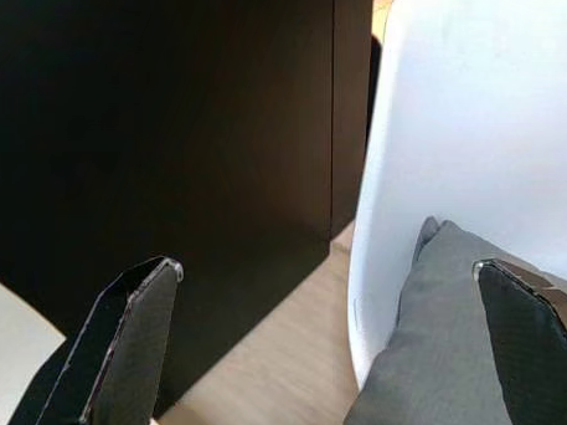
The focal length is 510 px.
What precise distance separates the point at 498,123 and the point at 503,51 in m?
0.073

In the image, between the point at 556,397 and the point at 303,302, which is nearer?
the point at 556,397

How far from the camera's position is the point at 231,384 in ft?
3.328

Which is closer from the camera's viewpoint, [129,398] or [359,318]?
[129,398]

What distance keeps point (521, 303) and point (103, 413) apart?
7.4cm

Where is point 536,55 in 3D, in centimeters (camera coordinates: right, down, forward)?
(25.6, -15.9, 50.1)

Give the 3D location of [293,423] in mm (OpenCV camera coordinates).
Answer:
(19, 392, 942)

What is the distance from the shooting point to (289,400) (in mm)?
978

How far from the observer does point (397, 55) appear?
47.9 centimetres

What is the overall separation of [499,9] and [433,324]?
1.024 ft

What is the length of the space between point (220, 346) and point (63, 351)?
100.3cm

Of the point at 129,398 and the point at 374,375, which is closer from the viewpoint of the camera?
the point at 129,398

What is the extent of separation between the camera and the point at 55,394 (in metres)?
0.071

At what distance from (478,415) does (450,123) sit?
0.282 metres

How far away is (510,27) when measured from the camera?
49.2 centimetres

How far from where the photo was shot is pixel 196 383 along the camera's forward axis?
1022 mm

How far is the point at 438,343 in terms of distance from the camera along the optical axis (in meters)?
0.454

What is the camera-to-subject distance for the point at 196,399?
39.31 inches

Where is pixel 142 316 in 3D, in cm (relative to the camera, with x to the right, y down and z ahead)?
(-2.5, 1.8, 9.0)

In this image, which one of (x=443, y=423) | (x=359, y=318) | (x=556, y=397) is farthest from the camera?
(x=359, y=318)

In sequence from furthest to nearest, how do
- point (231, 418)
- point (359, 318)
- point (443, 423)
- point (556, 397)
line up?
1. point (231, 418)
2. point (359, 318)
3. point (443, 423)
4. point (556, 397)

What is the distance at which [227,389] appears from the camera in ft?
3.297
